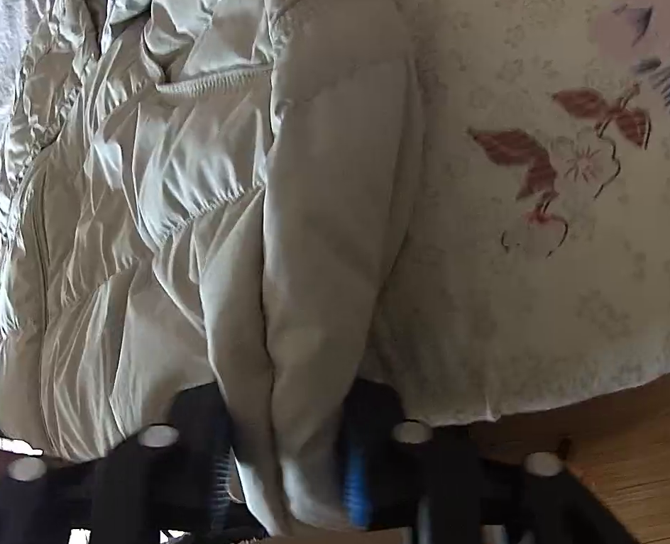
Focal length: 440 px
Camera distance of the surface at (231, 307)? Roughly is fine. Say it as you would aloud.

four inches

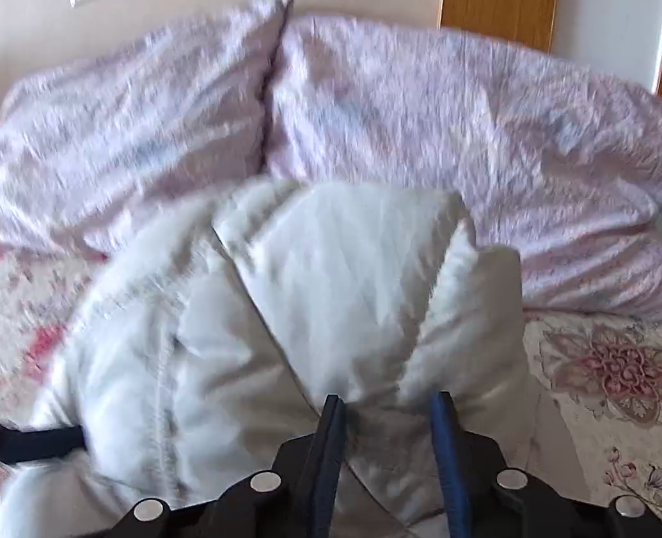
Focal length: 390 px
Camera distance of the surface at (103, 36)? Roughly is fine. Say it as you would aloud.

twenty-two inches

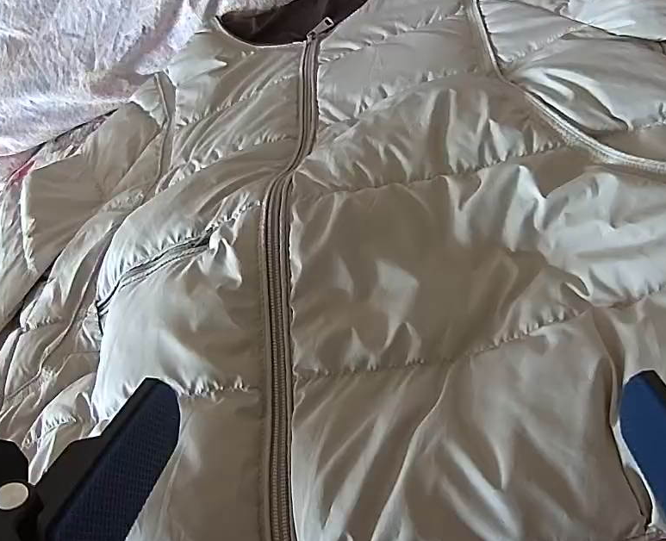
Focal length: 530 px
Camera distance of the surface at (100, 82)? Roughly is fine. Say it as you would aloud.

twenty-three inches

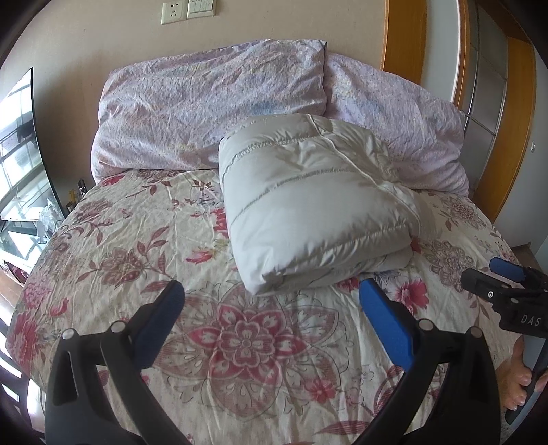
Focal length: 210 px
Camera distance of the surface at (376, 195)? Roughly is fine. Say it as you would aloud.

eight inches

